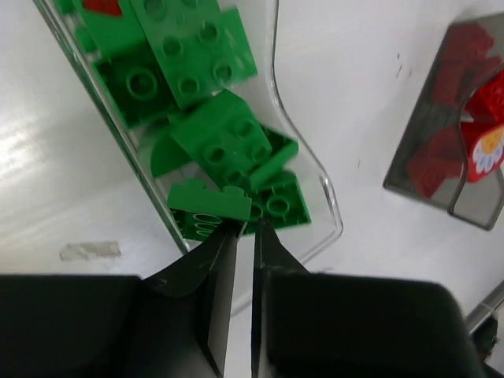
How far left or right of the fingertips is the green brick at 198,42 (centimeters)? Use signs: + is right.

-1.6

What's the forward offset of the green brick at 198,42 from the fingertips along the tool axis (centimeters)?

4.5

